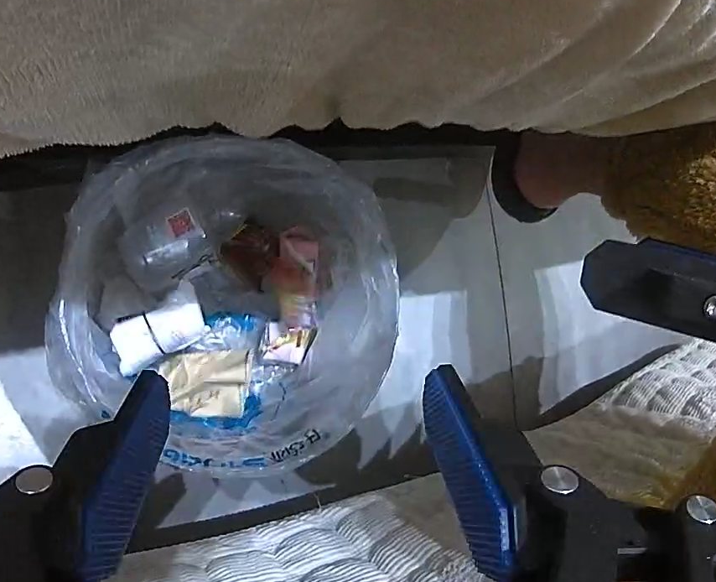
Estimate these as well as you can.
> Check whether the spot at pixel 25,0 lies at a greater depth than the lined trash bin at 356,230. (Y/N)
N.
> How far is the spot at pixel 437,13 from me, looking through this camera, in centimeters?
11.3 centimeters.
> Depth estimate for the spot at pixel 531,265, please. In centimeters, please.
65.7 centimeters.
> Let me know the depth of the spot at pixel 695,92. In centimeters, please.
20.5 centimeters.
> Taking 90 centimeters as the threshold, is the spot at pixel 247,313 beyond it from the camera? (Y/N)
N.
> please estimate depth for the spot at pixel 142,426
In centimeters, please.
9.9 centimeters.
